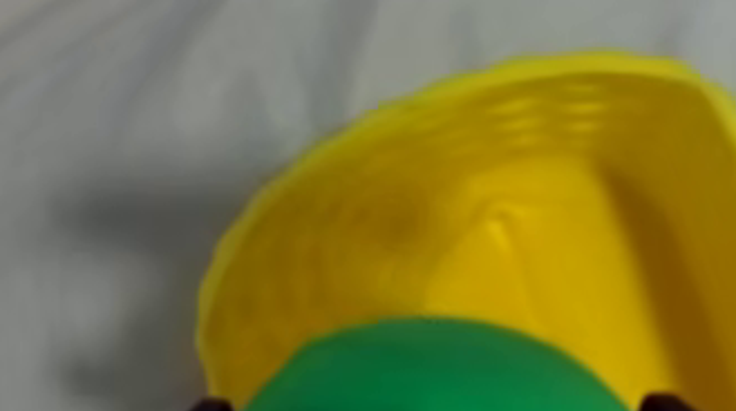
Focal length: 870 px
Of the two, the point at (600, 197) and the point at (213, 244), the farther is the point at (213, 244).
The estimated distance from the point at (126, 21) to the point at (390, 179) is 20 cm.
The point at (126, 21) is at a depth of 44 cm.
